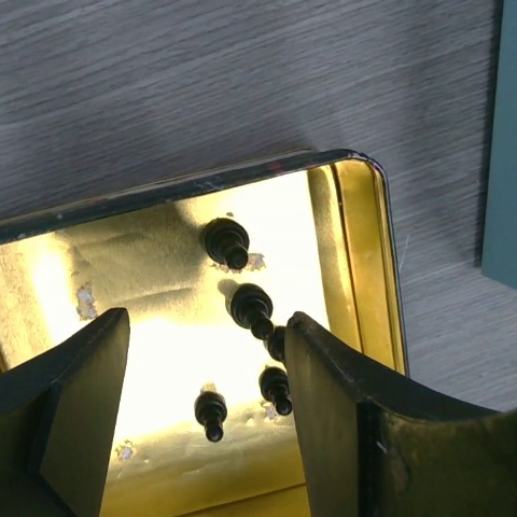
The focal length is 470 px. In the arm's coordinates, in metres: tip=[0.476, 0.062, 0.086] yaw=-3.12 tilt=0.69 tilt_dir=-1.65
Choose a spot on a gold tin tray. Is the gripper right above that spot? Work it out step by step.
Gold tin tray: pixel (4, 288)
Where the gripper would land: (194, 277)
Gap right in the image ≈ -0.083 m
Gap up in the image ≈ -0.002 m
Image right, in the arm's axes = (cos(yaw), sin(yaw)) = (cos(-3.12), sin(-3.12)) = (-1.000, -0.022)
Image up, in the arm's axes = (-sin(yaw), cos(yaw)) = (0.022, -1.000)
Move = gap right × image right + gap up × image up = -0.083 × (-1.000, -0.022) + (-0.002) × (0.022, -1.000) = (0.083, 0.004) m
New position = tip + move = (0.476, 0.062) + (0.083, 0.004) = (0.559, 0.066) m
Distance to move = √(0.083² + 0.004²) = 0.083 m
Lined up (within 0.02 m)? 0.083 ≥ 0.02, so no
